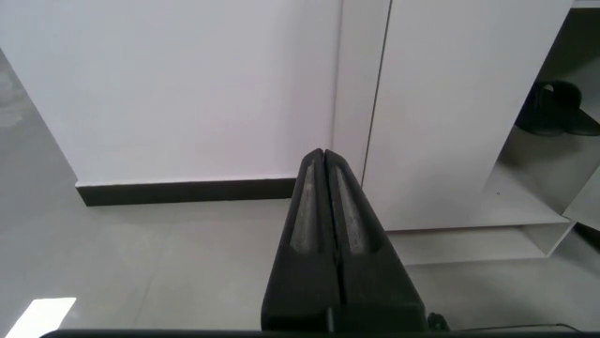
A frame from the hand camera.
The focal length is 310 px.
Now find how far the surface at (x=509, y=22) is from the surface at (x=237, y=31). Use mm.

About 401 millimetres

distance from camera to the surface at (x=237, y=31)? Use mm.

About 532 millimetres

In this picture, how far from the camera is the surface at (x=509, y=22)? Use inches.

About 13.7 inches

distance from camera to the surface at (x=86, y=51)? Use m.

About 0.534 metres

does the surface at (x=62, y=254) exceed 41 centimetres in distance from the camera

Yes

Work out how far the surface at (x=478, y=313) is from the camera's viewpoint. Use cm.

About 55.5 centimetres

